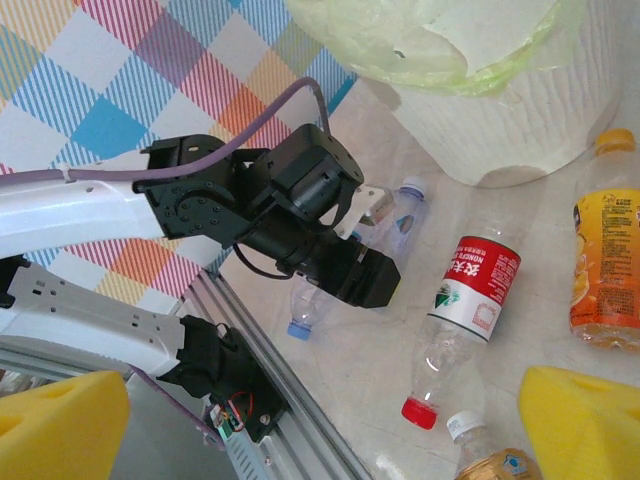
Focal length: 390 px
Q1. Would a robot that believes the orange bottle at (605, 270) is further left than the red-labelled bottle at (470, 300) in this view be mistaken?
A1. yes

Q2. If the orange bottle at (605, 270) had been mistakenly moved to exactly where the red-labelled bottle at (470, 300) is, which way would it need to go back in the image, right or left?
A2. right

